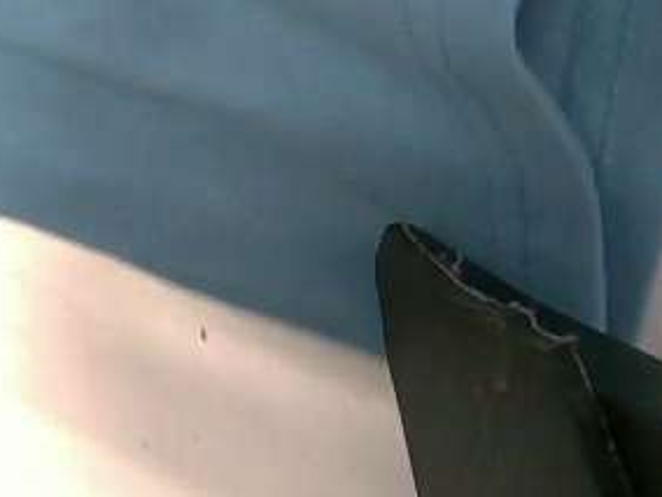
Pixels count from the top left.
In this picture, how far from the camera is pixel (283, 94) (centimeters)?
That's 15.6 cm.

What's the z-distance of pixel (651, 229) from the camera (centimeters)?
About 14.0 cm.

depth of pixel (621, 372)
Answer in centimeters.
9.4 cm, roughly.

